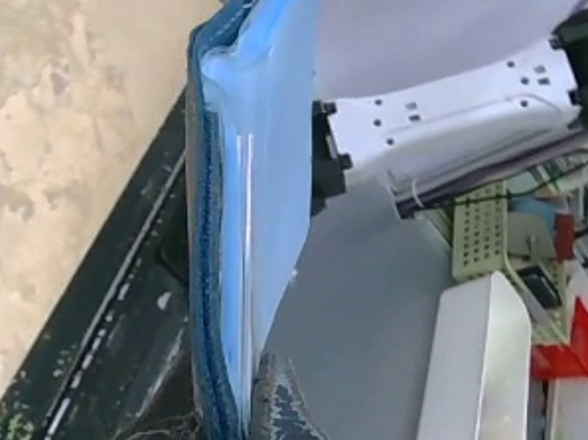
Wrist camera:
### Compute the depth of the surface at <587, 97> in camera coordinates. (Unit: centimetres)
59.0

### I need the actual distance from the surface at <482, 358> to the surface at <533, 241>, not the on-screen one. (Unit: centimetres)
31.0

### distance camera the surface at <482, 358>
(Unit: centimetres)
86.6

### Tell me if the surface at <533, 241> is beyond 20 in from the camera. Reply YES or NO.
YES

